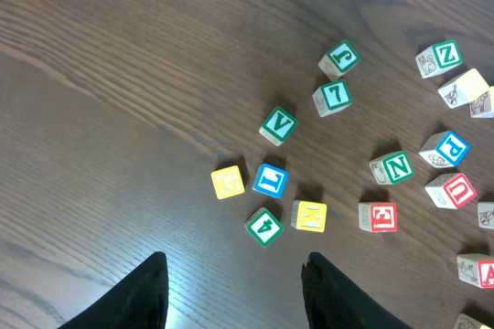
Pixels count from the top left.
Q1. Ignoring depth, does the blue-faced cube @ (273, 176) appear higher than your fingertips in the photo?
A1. yes

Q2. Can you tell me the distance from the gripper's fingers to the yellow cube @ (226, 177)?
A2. 224 millimeters

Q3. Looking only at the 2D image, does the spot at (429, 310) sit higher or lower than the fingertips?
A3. lower

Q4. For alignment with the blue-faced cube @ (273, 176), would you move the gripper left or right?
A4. right

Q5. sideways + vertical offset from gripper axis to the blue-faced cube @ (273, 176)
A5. right by 43 millimeters and down by 80 millimeters

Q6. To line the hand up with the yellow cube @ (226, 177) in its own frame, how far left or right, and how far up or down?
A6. left by 7 millimeters and down by 80 millimeters

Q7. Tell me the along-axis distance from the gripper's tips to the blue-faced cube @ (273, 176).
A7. 211 millimeters

